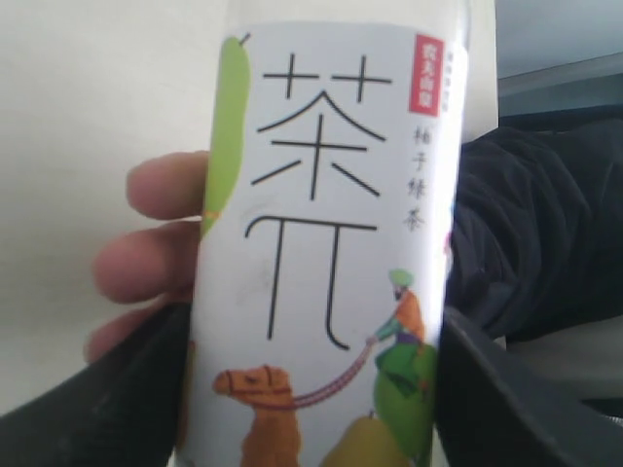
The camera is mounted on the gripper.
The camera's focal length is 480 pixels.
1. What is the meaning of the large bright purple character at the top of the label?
The large character at the top is black rather than purple, and it means "tea".
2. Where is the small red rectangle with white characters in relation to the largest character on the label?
To its upper right
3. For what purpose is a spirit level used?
A spirit level is used to check whether a surface is horizontal or vertical.
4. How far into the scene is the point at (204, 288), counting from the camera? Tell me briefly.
The camera is 0.103 metres from the point at (204, 288).
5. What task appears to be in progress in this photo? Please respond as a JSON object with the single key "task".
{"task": "holding up a bottle with its label facing the camera"}
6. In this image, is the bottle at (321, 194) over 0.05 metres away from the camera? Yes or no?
Yes.
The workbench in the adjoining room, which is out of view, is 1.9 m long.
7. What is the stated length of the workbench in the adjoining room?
1.9 m
